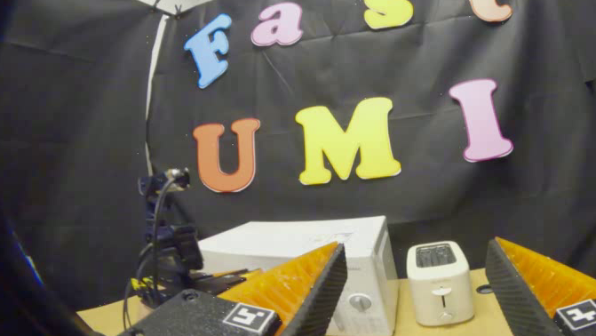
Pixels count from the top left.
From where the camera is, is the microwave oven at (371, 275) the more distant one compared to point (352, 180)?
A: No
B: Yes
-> A: No
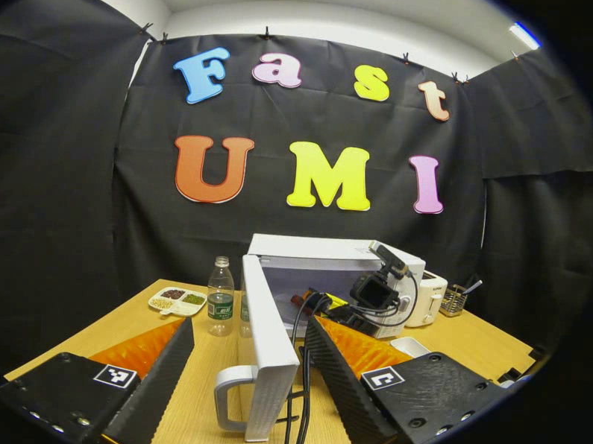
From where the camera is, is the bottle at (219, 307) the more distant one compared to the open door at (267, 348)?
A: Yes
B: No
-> A: Yes
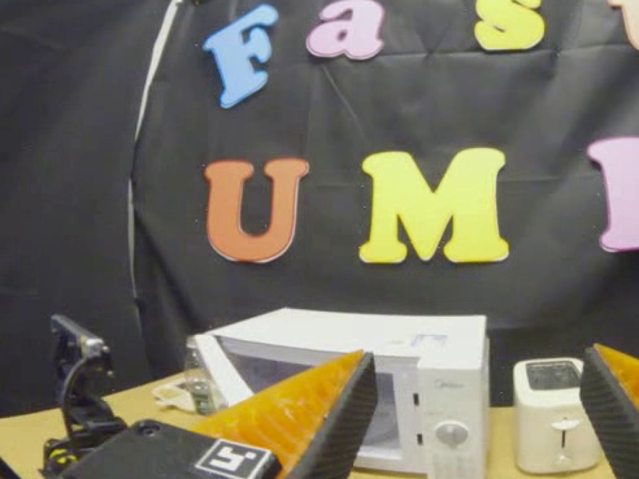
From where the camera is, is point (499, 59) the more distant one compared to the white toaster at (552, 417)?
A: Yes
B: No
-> A: Yes
